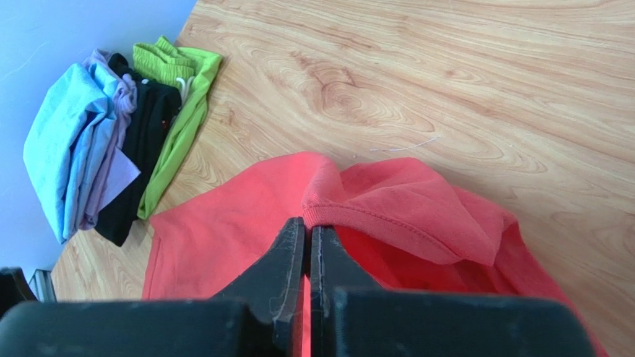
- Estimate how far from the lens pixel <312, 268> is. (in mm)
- 95 mm
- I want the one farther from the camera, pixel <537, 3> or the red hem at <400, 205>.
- pixel <537, 3>
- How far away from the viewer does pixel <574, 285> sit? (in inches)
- 9.9 in
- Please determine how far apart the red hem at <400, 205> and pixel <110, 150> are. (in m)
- 0.472 m
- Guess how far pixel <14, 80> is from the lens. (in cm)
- 65.8 cm
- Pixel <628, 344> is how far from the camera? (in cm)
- 22.8 cm
